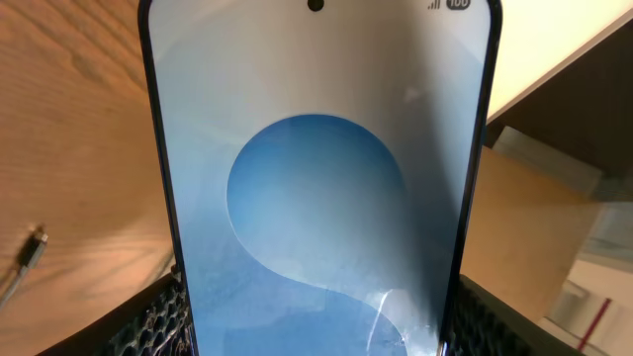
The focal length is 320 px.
Give me the depth of the spot at [554, 171]. Give it in centimetres.
=> It's about 90.3 centimetres away.
Give me the depth of the spot at [81, 198]. Give it in centimetres.
=> It's about 28.7 centimetres away.
Give me the depth of the spot at [24, 164]. Give it in centimetres.
=> It's about 22.6 centimetres away.
Give me the depth of the spot at [364, 166]. Give it in centimetres.
=> It's about 7.8 centimetres away.
Give me the depth of the spot at [503, 71]. Give it in centimetres.
=> It's about 58.1 centimetres away.
Give me the depth of the spot at [588, 331]. Give it in centimetres.
=> It's about 233.2 centimetres away.
Tell me how far into the scene the spot at [14, 287] sits, measured from the camera. Give it in centimetres.
=> About 27.4 centimetres.
Give me the direct distance from the spot at [81, 198] to the spot at [364, 166]. Give it in centimetres.
=> Around 30.8 centimetres, point to point.
